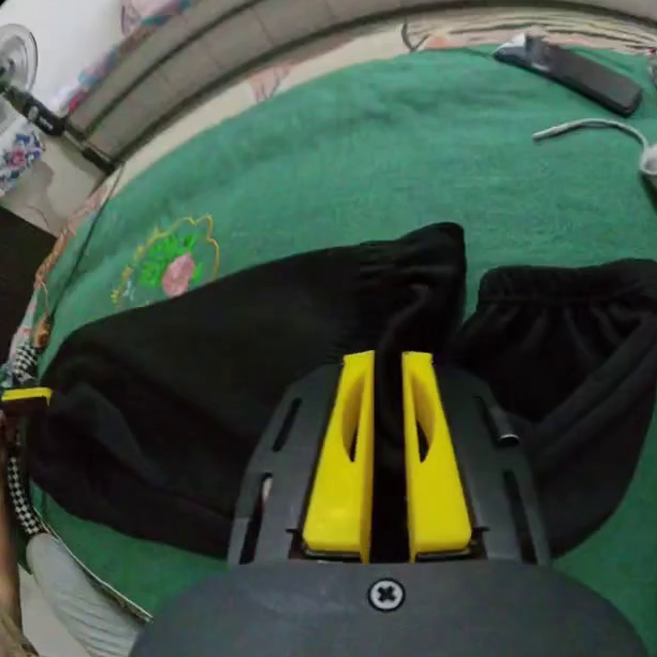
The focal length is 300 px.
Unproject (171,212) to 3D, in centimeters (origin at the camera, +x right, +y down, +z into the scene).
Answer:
(-26.3, -19.2, 45.9)

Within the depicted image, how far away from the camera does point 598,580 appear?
4.11 inches

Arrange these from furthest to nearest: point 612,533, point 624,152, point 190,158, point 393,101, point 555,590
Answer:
point 190,158, point 393,101, point 624,152, point 612,533, point 555,590

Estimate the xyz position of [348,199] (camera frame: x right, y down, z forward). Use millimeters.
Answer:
(16, -128, 288)

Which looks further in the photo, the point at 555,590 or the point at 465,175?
the point at 465,175

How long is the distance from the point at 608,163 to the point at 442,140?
171 mm

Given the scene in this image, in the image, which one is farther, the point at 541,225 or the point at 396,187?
the point at 396,187

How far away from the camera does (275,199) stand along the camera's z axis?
1.109 feet

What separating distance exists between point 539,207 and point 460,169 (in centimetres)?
8.4

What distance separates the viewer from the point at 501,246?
206 millimetres

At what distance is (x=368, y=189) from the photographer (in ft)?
0.925

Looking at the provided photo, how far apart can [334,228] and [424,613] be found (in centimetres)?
28.5

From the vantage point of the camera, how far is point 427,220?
0.794 ft

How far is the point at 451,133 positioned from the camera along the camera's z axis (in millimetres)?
268

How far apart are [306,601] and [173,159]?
686 mm

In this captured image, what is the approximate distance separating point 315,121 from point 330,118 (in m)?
0.022

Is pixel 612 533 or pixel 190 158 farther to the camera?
pixel 190 158

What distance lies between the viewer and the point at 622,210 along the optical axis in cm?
16.9

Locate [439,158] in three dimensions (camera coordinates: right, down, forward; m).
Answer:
(0.100, -0.171, 0.262)

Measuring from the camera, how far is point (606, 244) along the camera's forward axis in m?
0.170

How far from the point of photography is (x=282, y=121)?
0.394 meters

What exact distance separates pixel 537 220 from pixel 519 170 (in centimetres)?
6.2

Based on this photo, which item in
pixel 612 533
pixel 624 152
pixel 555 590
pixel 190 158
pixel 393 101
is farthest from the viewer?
pixel 190 158
